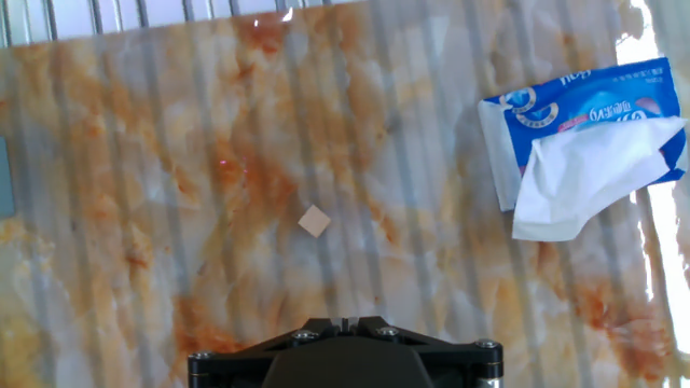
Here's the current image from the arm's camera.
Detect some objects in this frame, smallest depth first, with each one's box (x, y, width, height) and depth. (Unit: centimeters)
blue tissue pack: [479, 58, 208, 152], 37.8 cm
small beige square block: [299, 205, 32, 33], 39.7 cm
gray flat object: [0, 137, 15, 82], 40.6 cm

